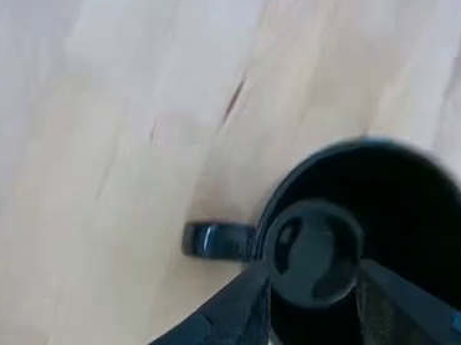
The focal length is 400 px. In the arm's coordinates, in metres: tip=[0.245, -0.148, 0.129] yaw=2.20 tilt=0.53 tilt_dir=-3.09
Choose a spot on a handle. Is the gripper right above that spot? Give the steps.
Handle: pixel (214, 240)
Spot straight below the gripper: (221, 256)
Offset right in the picture: about -0.013 m
Offset up in the picture: about 0.009 m
Picture right, in the arm's axes = (cos(yaw), sin(yaw)) = (cos(2.20), sin(2.20)) = (-0.589, 0.808)
Picture up, in the arm's axes = (-sin(yaw), cos(yaw)) = (-0.808, -0.589)
Move = offset right * picture right + offset up * picture up = -0.013 * (-0.589, 0.808) + 0.009 * (-0.808, -0.589) = (0.000, -0.016) m
Goal = tip + move = (0.245, -0.148) + (0.000, -0.016) = (0.245, -0.164) m
Distance to move = sqrt(0.000^2 + (-0.016)^2) = 0.016 m
Lined up (within 0.02 m)? 0.016 < 0.02, so yes
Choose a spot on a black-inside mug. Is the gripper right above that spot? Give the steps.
Black-inside mug: pixel (365, 175)
Spot straight below the gripper: (221, 256)
Offset right in the picture: about 0.068 m
Offset up in the picture: about 0.044 m
Picture right, in the arm's axes = (cos(yaw), sin(yaw)) = (cos(2.20), sin(2.20)) = (-0.589, 0.808)
Picture up, in the arm's axes = (-sin(yaw), cos(yaw)) = (-0.808, -0.589)
Move = offset right * picture right + offset up * picture up = 0.068 * (-0.589, 0.808) + 0.044 * (-0.808, -0.589) = (-0.076, 0.029) m
Goal = tip + move = (0.245, -0.148) + (-0.076, 0.029) = (0.169, -0.119) m
Distance to move = sqrt((-0.076)^2 + 0.029^2) = 0.081 m
Lined up (within 0.02 m)? 0.081 >= 0.02, so no
